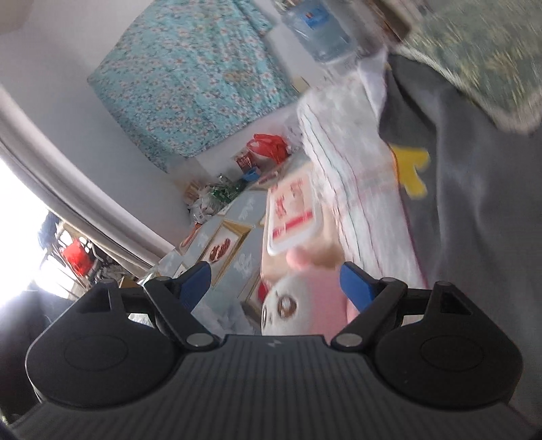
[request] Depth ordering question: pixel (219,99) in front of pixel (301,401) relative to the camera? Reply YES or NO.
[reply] NO.
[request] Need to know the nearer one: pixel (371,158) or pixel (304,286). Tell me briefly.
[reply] Pixel (304,286).
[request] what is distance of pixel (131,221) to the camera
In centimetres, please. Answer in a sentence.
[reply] It's roughly 152 centimeters from the lens.
